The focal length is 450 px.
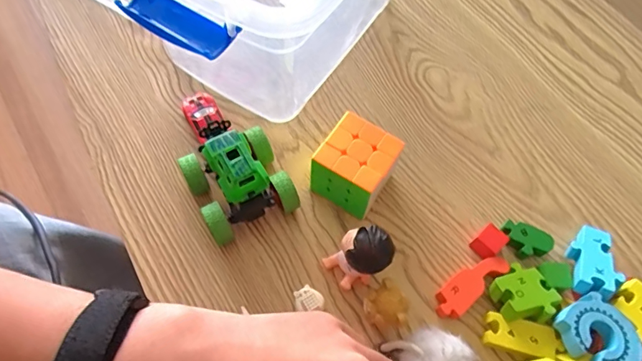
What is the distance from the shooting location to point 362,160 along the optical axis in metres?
0.358

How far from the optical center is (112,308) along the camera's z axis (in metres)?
0.219

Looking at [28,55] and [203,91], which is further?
[28,55]

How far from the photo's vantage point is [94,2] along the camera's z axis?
1.573 ft

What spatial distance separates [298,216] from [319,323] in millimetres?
143

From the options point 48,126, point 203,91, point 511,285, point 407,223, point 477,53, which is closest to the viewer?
point 511,285

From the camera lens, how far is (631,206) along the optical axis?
41.9 centimetres

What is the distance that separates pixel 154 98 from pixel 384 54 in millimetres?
240

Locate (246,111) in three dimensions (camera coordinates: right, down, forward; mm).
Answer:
(-72, -67, 439)

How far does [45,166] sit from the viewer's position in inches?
34.79

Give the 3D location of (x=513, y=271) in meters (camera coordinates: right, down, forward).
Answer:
(0.155, 0.074, 0.365)

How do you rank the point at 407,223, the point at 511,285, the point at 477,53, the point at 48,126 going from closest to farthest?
the point at 511,285 → the point at 407,223 → the point at 477,53 → the point at 48,126

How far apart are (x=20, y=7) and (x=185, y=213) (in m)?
0.942

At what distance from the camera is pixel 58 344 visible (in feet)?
0.680

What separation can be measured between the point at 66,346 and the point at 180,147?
0.237 meters

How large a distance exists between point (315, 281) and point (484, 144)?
0.690 feet

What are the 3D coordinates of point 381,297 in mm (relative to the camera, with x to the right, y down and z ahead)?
(43, 85, 327)

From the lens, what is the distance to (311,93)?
0.441 metres

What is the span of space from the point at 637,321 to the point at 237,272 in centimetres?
31.1

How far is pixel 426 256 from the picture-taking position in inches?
15.22

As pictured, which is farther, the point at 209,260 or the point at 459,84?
the point at 459,84

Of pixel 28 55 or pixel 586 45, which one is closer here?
pixel 586 45

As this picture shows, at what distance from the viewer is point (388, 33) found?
495 mm
